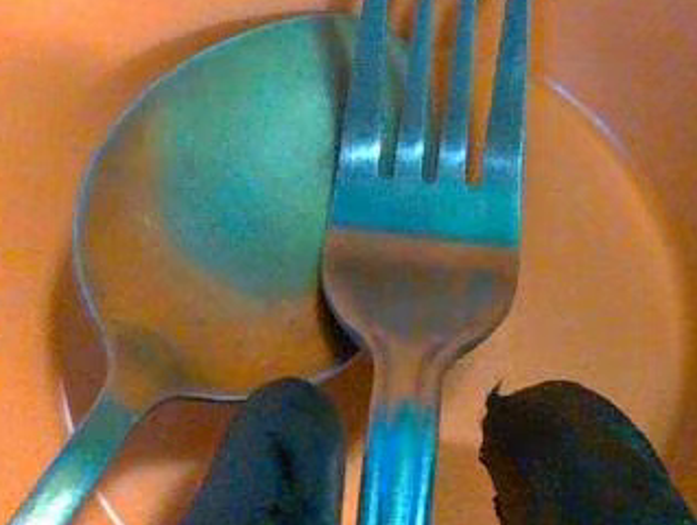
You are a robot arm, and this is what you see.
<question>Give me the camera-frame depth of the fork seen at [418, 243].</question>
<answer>12.0 centimetres</answer>
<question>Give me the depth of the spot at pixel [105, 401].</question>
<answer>11.3 centimetres</answer>
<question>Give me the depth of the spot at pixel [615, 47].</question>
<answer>14.4 centimetres</answer>
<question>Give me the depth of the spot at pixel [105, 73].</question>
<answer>12.8 centimetres</answer>
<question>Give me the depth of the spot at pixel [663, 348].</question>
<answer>13.6 centimetres</answer>
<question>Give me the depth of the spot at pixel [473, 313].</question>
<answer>11.5 centimetres</answer>
